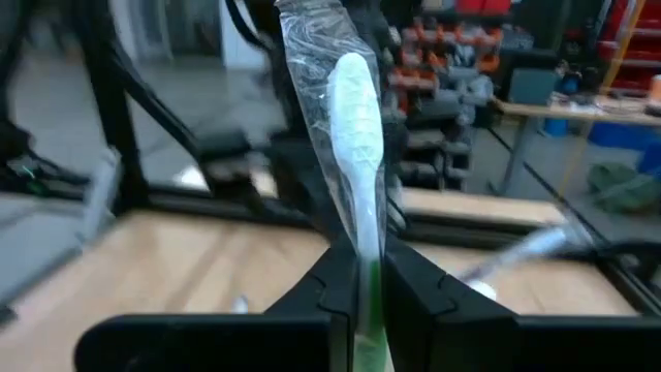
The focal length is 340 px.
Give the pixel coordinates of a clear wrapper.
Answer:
(352,93)

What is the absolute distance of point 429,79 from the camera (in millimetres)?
1912

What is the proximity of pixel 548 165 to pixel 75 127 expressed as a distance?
4.426 meters

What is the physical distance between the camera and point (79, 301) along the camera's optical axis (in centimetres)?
37.5

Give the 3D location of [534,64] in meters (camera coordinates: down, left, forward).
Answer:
(-0.670, -1.104, 1.796)

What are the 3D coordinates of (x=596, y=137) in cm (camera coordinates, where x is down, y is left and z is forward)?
(-52.2, -278.1, 346.1)

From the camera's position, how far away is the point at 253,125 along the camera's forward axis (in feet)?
11.796

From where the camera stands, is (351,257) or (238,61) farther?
(238,61)

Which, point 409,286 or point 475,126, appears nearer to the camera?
point 409,286

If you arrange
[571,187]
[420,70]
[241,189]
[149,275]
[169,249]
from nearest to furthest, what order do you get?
[241,189]
[149,275]
[169,249]
[420,70]
[571,187]

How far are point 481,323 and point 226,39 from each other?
593.8 cm

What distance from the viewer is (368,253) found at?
0.090 meters

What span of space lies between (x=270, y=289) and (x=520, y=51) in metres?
1.954

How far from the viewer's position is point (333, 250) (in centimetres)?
8.8

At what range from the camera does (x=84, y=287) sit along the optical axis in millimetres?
393

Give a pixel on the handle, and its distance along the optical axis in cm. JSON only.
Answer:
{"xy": [368, 284], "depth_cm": 8.8}

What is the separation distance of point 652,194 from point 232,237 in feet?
9.788

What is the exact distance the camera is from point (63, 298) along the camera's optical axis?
1.236ft

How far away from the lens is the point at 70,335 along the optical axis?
33.4 centimetres
